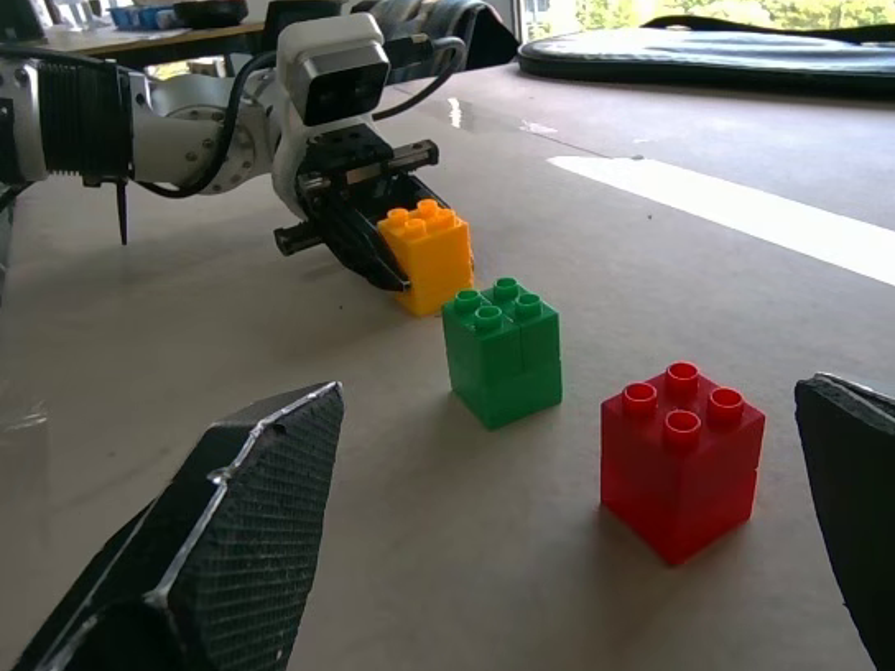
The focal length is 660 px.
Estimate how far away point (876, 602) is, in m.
0.078
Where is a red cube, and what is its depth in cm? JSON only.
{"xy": [681, 434], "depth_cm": 15.2}
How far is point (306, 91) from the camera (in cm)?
29.7
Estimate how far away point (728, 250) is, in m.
0.333
